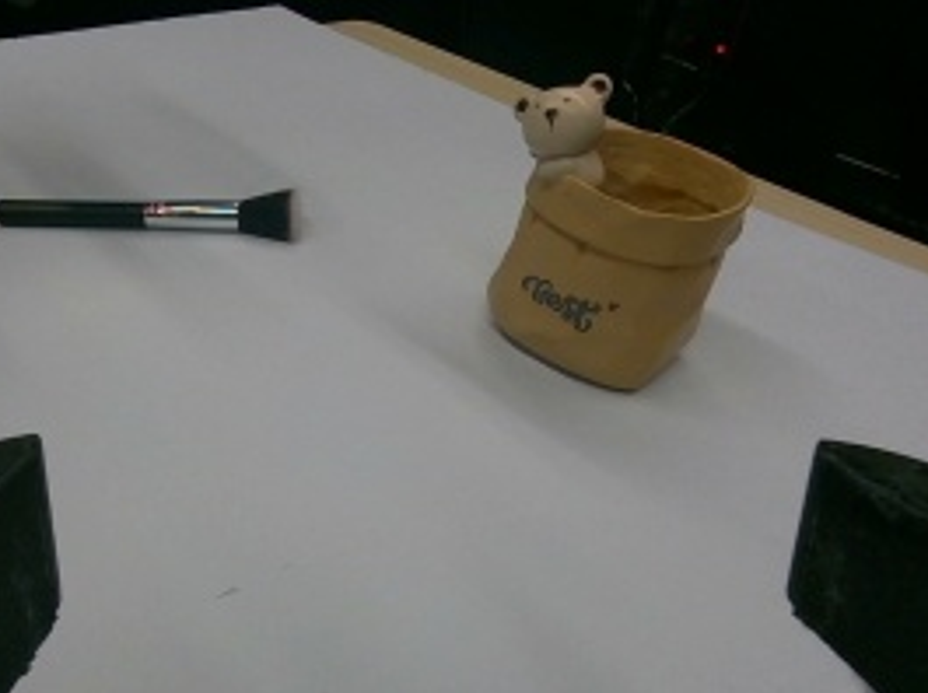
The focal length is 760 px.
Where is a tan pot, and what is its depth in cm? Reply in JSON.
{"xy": [597, 295], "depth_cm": 27.6}
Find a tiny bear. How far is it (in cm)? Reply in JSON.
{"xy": [562, 113], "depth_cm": 25.6}
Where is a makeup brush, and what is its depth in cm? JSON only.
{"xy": [257, 215], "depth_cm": 36.9}
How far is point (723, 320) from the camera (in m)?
0.344
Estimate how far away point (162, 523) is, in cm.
23.9
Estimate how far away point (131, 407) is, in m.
0.278
